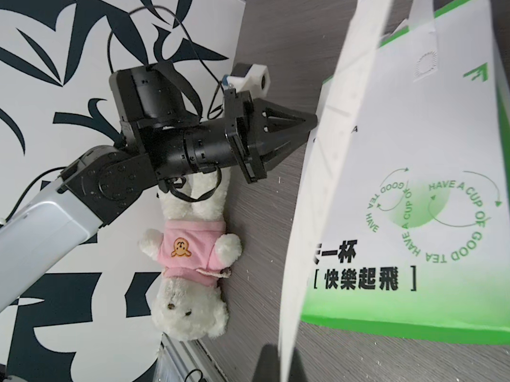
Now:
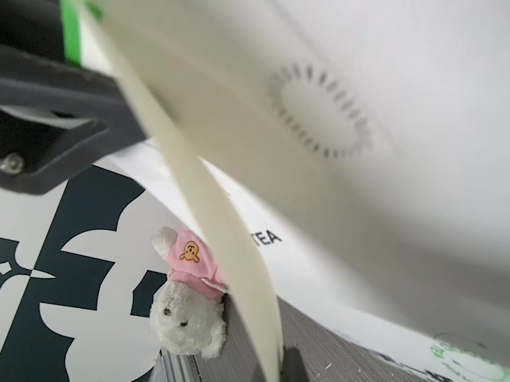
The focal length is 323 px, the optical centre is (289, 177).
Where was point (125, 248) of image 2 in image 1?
[110, 257]
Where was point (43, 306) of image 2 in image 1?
[38, 330]
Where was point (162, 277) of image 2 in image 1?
[154, 276]
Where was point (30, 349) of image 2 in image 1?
[31, 370]
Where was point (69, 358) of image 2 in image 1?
[72, 372]
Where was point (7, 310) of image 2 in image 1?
[3, 342]
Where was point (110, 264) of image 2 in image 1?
[97, 275]
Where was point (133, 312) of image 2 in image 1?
[130, 314]
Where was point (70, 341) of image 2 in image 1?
[71, 356]
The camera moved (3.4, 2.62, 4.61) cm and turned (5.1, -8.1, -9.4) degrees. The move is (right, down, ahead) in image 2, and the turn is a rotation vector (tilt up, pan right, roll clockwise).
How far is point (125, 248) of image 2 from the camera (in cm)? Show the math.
Match in image 1: (110, 257)
Lens distortion: small, but non-square pixels can throw off triangulation
Depth ≈ 66.7 cm
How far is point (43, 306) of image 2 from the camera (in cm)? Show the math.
Match in image 1: (38, 330)
Lens distortion: small, but non-square pixels can throw off triangulation
Depth ≈ 62.3 cm
